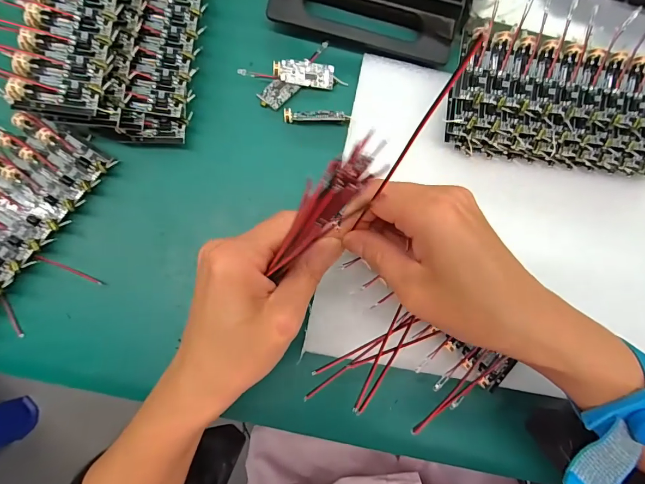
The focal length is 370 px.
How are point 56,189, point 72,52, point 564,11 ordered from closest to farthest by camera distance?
point 72,52, point 56,189, point 564,11

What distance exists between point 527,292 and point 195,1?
0.279 m

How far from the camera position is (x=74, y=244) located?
257 mm

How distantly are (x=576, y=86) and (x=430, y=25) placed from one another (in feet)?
0.369

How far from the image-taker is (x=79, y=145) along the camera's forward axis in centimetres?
25.9

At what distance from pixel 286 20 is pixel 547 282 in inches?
10.90

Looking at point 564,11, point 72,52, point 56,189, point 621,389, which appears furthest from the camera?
point 564,11

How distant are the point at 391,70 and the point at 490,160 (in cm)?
9.9

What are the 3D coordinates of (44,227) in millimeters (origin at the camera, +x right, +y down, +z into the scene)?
(-174, -9, 250)

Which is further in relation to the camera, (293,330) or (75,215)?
(75,215)

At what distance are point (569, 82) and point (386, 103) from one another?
0.121 m

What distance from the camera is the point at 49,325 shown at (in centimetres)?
25.4

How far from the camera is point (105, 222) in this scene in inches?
10.25

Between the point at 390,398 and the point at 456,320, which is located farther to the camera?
the point at 390,398

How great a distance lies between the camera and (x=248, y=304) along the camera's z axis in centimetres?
17.0

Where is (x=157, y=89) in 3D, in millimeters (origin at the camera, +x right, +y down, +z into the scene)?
(-106, -99, 249)

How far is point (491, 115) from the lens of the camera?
0.763 ft

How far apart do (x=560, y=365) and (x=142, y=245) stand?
0.255 meters

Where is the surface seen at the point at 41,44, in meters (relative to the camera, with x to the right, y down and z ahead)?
(-0.161, -0.115, 0.229)

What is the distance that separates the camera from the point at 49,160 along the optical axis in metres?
0.255

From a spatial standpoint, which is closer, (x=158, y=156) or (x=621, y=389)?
(x=621, y=389)

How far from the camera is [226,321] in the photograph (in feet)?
0.551

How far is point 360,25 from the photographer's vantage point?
10.63 inches
